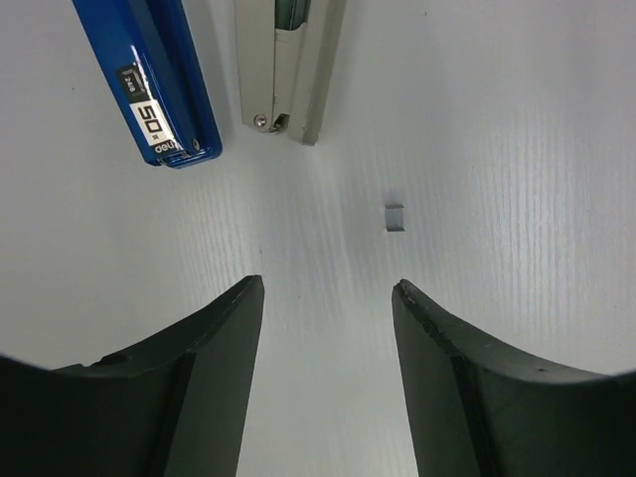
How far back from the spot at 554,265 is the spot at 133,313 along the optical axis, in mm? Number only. 32
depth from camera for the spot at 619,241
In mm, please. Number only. 198
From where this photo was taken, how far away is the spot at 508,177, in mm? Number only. 198
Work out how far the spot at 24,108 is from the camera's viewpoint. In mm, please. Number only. 218
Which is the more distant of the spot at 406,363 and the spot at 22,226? spot at 22,226
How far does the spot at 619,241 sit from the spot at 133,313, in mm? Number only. 275
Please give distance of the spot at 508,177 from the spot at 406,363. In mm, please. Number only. 126
